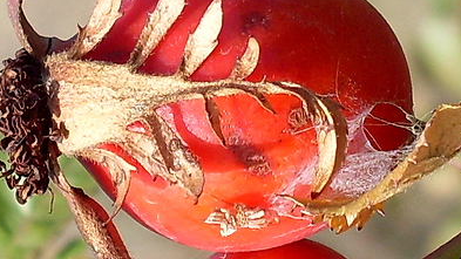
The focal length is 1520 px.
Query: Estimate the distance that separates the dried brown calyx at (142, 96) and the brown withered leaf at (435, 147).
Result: 1.6 cm.
